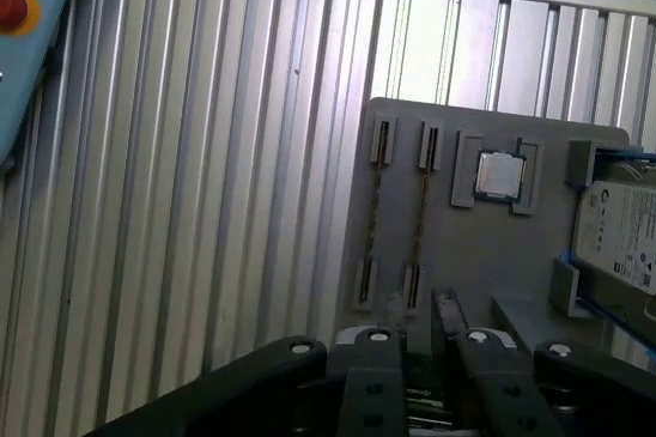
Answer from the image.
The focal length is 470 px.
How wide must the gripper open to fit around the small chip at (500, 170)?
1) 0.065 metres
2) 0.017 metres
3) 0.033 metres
3
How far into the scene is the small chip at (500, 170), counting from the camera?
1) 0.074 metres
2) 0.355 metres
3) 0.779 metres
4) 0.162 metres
2
